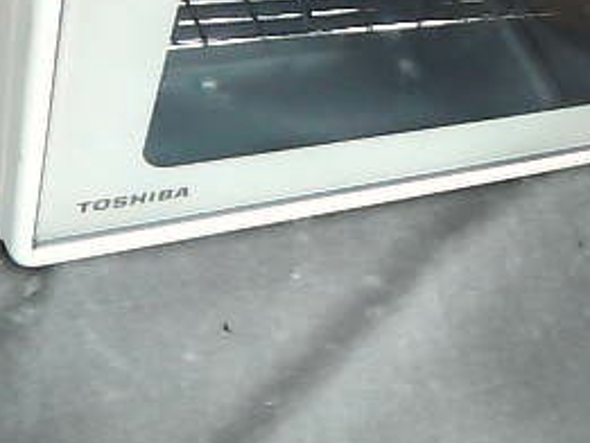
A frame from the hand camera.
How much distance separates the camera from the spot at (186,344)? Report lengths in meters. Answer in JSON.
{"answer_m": 0.40}
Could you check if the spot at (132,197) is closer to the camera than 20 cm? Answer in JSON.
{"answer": false}
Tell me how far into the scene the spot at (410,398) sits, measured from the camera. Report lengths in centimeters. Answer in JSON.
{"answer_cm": 42}
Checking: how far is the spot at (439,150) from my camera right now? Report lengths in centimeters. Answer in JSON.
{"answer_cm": 43}
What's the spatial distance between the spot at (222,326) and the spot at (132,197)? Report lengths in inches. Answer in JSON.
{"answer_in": 3}
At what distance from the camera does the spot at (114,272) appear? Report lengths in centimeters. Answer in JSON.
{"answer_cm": 41}
